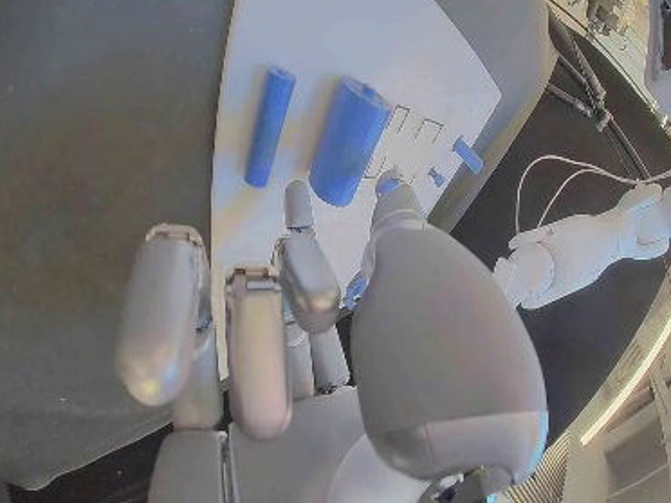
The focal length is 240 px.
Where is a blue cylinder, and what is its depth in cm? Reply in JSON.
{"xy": [358, 121], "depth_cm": 12.7}
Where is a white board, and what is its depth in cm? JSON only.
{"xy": [321, 0], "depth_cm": 9.2}
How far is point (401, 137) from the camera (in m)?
0.19
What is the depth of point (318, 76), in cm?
12.0
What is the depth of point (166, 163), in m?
0.10
